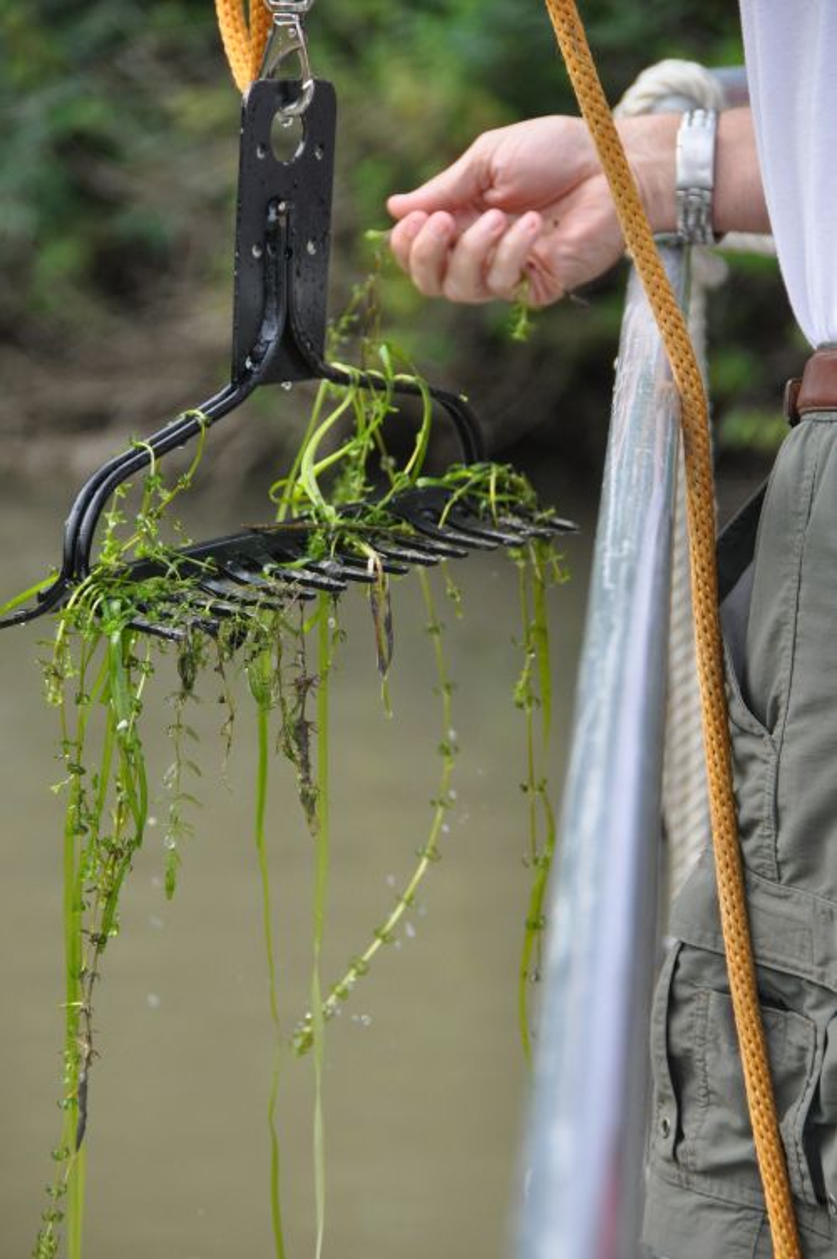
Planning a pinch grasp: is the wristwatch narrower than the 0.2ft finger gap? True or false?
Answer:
True
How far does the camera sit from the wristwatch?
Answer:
Roughly 5.0ft
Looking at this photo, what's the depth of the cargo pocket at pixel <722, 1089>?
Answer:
Roughly 4.3ft
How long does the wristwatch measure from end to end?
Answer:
Roughly 0.3ft
